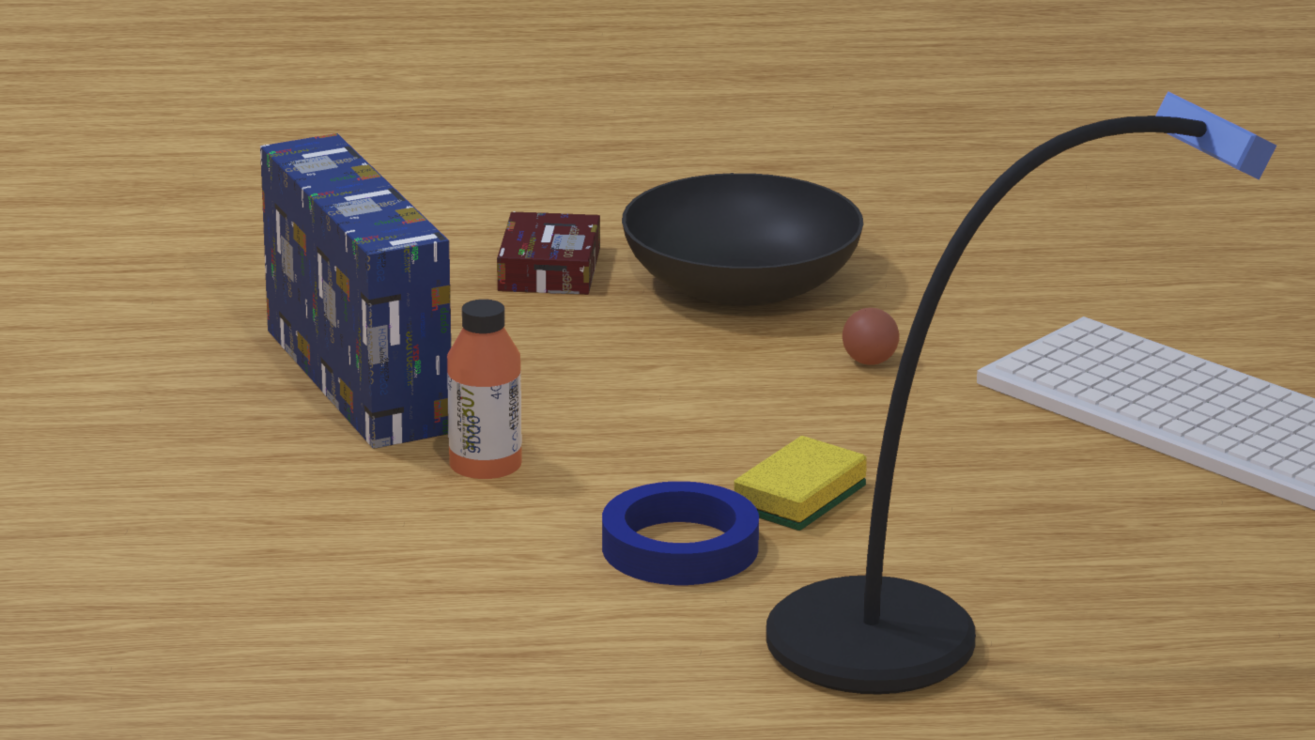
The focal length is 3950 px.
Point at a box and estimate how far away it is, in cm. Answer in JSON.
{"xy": [549, 253], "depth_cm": 307.6}
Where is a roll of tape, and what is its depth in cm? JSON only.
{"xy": [680, 556], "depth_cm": 264.1}
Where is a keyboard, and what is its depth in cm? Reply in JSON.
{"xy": [1168, 405], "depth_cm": 286.5}
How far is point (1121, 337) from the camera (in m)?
2.970
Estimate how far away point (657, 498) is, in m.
2.721
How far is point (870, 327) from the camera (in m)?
2.939
